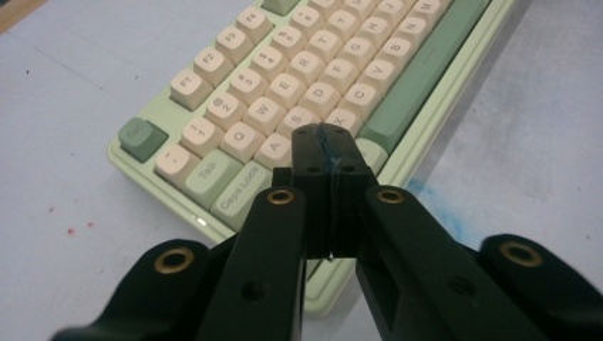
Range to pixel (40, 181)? Maybe 20.0 cm.
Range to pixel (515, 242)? Maybe 6.4 cm.
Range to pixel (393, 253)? Maybe 6.4 cm.
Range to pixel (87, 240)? Maybe 17.5 cm.
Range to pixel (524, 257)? Maybe 6.1 cm.
